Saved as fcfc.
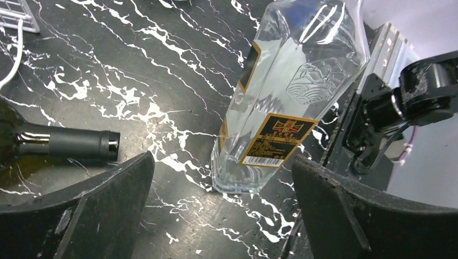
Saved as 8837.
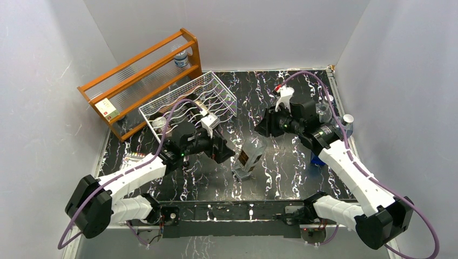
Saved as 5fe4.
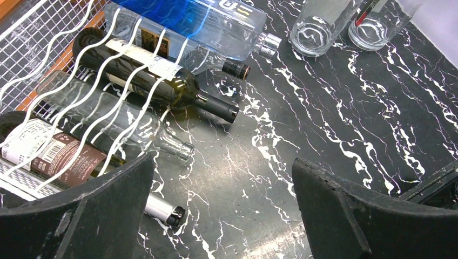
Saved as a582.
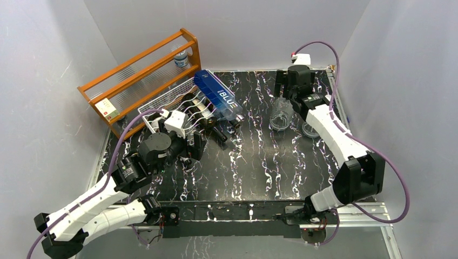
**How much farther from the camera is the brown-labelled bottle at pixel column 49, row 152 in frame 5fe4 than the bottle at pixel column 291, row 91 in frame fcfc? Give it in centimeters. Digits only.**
14.3

